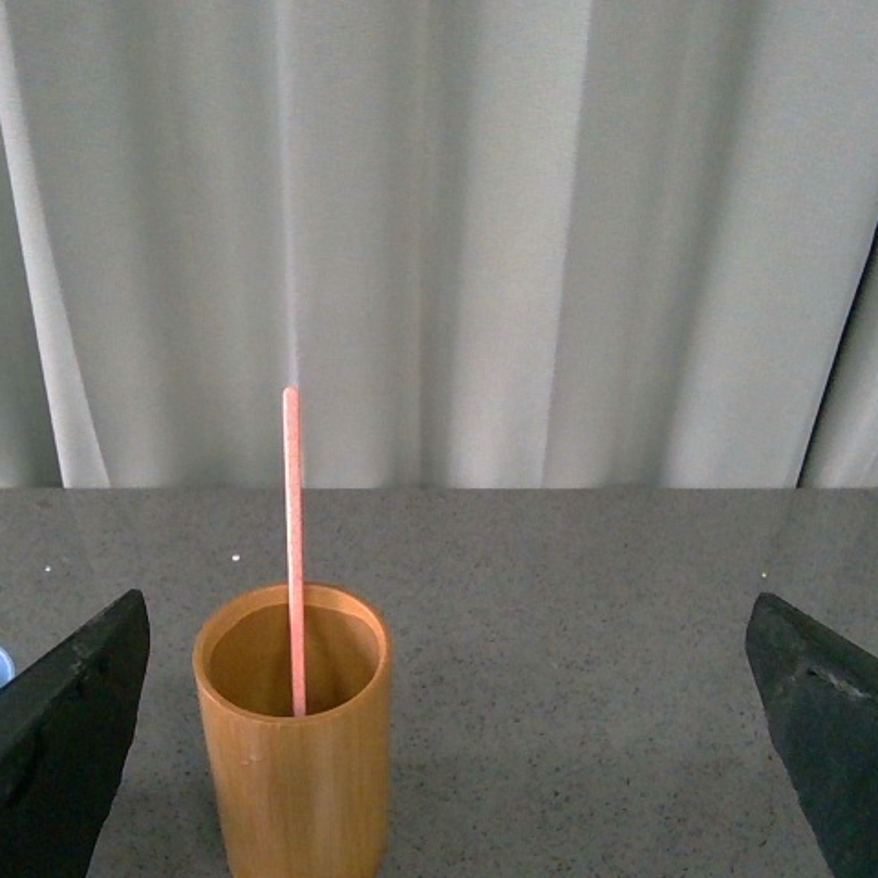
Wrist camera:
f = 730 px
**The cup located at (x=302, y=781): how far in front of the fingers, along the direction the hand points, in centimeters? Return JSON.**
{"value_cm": 10.3}

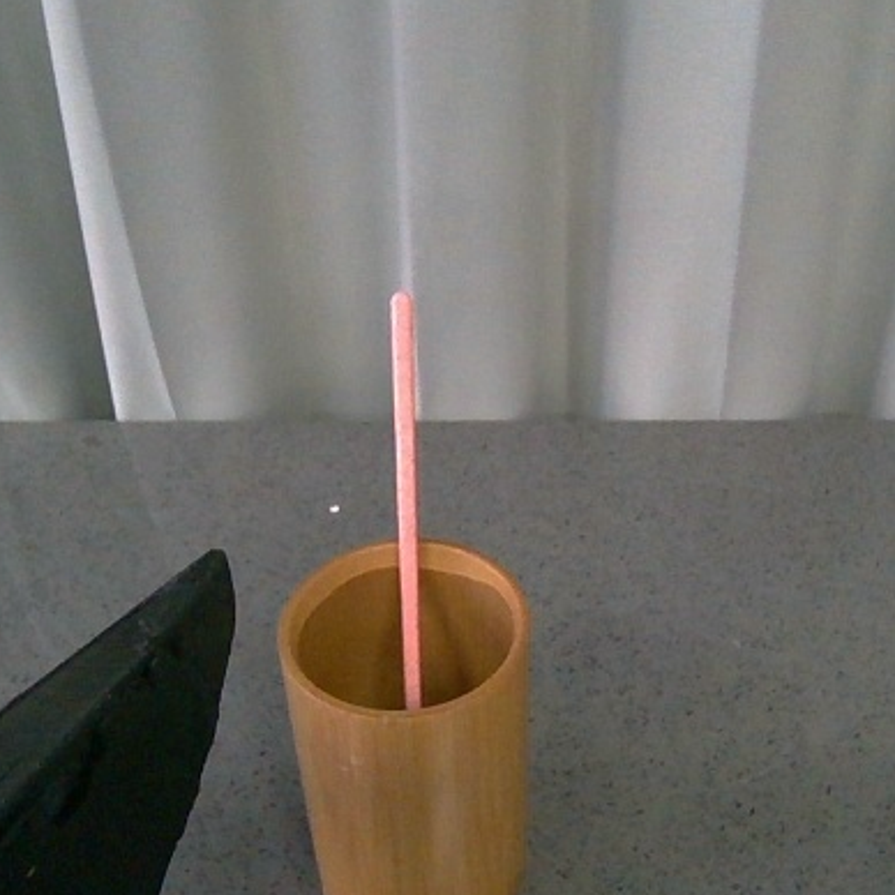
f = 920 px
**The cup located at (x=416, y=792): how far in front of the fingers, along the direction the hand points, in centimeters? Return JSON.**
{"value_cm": 10.2}

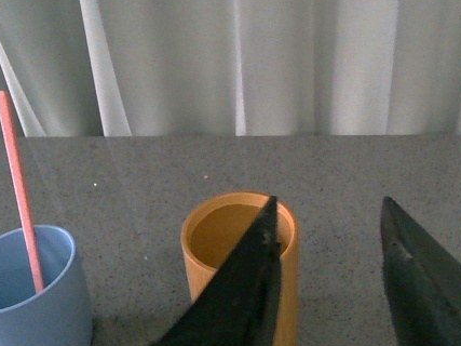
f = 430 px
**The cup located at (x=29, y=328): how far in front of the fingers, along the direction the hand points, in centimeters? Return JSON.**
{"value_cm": 9.9}

